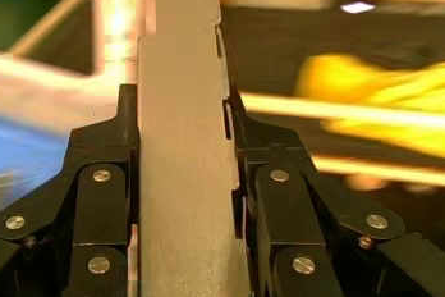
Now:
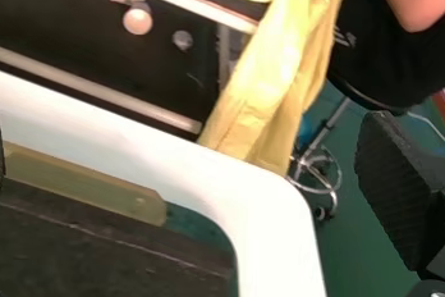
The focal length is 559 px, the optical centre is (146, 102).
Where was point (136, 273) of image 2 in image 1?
out of view
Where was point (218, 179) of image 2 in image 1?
out of view
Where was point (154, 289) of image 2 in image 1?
out of view
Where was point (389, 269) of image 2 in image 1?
out of view
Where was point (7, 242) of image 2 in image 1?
out of view
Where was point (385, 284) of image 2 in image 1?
out of view
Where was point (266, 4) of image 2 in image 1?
out of view
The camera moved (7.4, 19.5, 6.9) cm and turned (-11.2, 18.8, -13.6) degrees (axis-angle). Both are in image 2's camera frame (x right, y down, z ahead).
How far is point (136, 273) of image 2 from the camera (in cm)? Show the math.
In image 1: out of view, so can't triangulate
Estimated depth: about 47.2 cm
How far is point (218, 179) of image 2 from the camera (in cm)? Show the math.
In image 1: out of view, so can't triangulate
Estimated depth: about 65.8 cm
